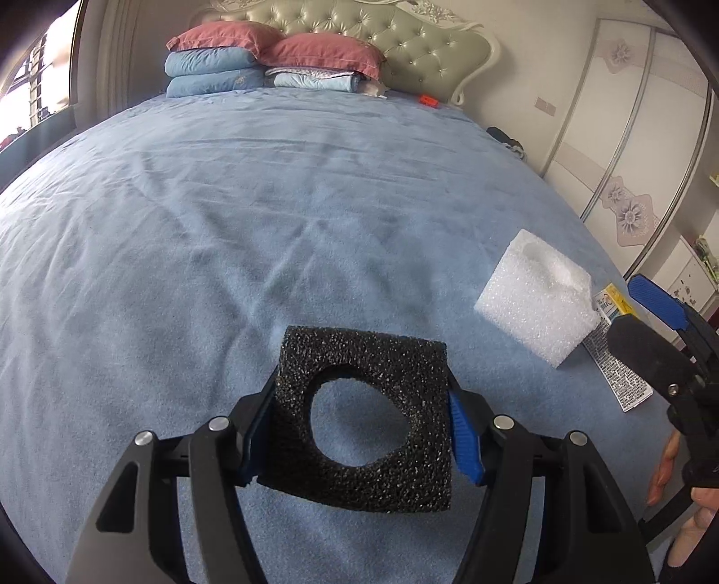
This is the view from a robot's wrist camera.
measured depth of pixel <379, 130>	0.529 m
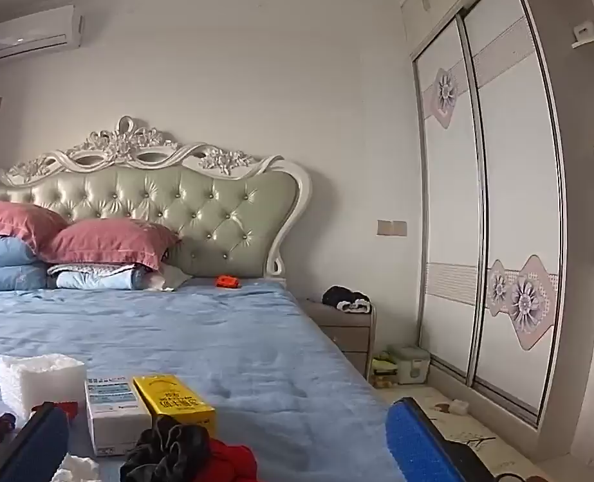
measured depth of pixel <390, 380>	2.075 m
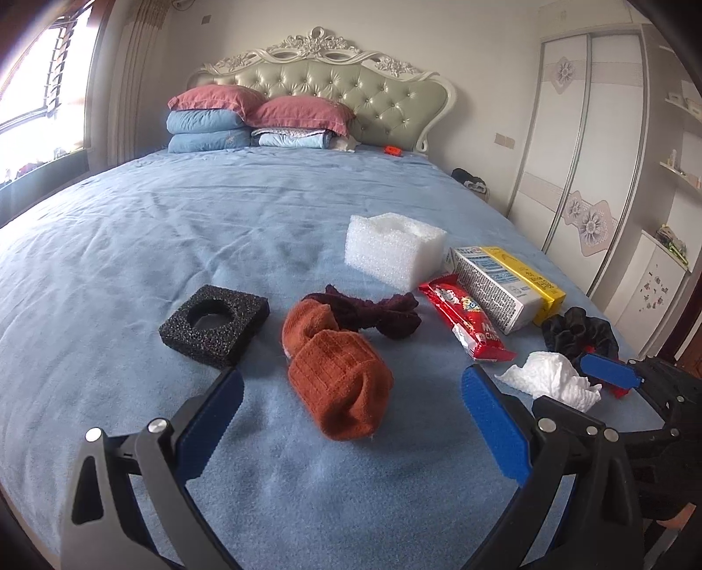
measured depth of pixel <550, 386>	0.139 m
